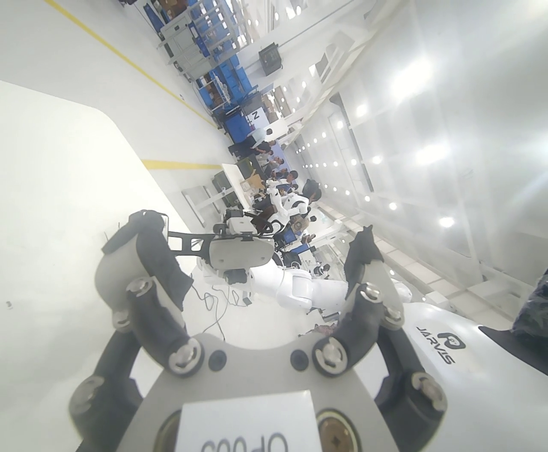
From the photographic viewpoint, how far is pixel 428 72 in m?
3.43

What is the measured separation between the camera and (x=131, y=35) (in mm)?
2967

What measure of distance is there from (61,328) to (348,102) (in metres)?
6.90

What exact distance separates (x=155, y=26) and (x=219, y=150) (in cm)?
289.6

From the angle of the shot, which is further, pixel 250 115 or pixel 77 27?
pixel 250 115

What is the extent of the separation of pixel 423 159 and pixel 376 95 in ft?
6.17

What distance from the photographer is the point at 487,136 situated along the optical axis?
300.1cm

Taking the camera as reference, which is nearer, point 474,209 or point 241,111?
point 474,209

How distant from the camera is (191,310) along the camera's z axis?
5.047 ft

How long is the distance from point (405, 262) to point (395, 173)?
2.49m

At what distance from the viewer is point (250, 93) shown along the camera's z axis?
6.15 metres

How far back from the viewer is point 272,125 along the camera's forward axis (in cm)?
651.0

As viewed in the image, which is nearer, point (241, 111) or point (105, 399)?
point (105, 399)

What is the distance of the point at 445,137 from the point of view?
3.57 meters

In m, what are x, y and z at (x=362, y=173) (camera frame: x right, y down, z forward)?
(3.202, -1.664, 6.186)

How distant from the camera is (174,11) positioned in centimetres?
421.4

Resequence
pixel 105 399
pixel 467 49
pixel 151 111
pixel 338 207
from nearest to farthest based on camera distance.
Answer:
pixel 105 399 < pixel 151 111 < pixel 467 49 < pixel 338 207

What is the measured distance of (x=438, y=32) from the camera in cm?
312.1

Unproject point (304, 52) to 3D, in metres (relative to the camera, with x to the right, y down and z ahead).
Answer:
(1.128, -4.770, 5.311)

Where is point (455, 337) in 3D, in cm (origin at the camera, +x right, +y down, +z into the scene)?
(33.8, 19.9, 33.6)

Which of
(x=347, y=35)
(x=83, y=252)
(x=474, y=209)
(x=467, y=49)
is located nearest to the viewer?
(x=83, y=252)

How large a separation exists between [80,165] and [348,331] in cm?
64.4

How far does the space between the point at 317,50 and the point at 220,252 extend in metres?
7.07
